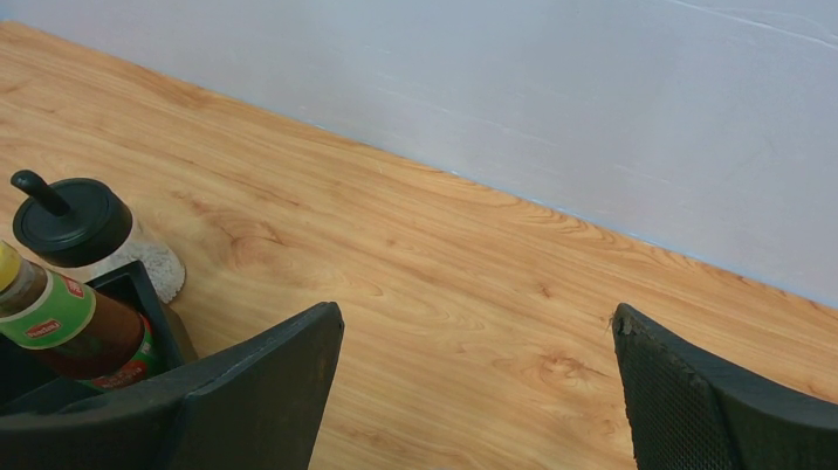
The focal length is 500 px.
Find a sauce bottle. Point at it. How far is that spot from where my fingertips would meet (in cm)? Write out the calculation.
Where the fingertips would meet: pixel (471, 315), depth ≈ 14.9 cm
Sauce bottle: pixel (81, 331), depth ≈ 28.2 cm
Forward = object depth − fingertip depth = 28.2 − 14.9 = 13.3 cm
Right of the fingertips ≈ -22.7 cm
Down from the fingertips ≈ 2.7 cm
Total distance = √(forward² + right² + down²) = √(13.3² + (-22.7)² + 2.7²) = 26.4 cm
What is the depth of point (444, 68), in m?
0.41
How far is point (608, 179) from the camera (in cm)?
44.6
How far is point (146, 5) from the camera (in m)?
0.48
